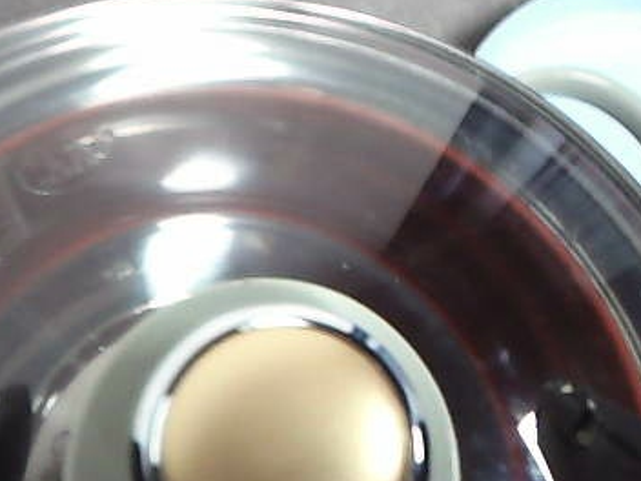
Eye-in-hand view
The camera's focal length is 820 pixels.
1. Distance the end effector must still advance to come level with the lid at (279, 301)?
1.3 cm
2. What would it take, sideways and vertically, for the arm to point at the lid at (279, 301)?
0.1 cm left / 1.3 cm up
